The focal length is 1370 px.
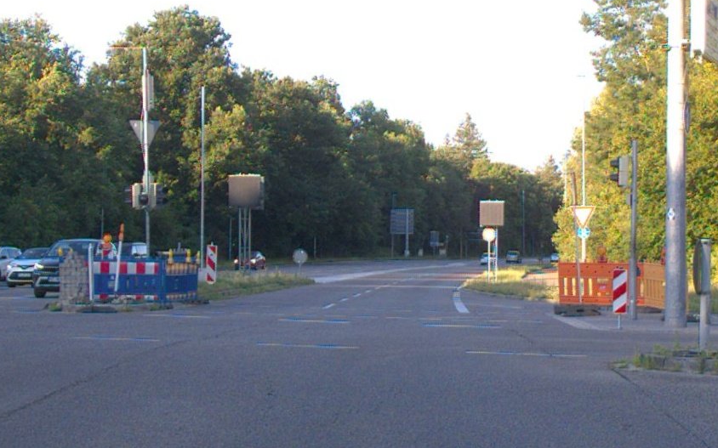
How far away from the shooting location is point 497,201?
63.9m

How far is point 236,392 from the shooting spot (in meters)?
12.8

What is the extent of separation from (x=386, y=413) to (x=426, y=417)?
0.47 meters

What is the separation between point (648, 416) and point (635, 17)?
6168 cm

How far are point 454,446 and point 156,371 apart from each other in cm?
592

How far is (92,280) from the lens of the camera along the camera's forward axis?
28.6 meters

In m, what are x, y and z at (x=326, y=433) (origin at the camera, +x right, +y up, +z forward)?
(-0.24, -1.47, 10.13)

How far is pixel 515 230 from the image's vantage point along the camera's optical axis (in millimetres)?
64371

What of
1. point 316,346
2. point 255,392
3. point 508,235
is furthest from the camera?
point 508,235

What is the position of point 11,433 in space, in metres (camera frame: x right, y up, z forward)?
(-2.62, -1.51, 10.57)

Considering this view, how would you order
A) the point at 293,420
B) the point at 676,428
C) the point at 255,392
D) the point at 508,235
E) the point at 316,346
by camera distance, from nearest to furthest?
the point at 676,428, the point at 293,420, the point at 255,392, the point at 316,346, the point at 508,235

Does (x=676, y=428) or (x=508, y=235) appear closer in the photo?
(x=676, y=428)

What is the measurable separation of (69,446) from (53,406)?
7.39ft

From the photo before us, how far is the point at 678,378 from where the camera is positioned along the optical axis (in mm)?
13845

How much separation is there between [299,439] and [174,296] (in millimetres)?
22103

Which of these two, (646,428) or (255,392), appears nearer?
(646,428)

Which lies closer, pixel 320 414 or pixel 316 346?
pixel 320 414

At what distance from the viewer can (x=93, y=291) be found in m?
28.6

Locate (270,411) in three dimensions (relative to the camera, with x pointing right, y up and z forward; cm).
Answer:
(-73, -147, 1142)

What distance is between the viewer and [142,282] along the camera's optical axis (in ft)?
115

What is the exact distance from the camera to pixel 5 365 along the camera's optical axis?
15.4 meters

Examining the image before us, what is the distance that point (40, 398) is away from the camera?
12.6 m

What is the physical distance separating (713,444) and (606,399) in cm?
255
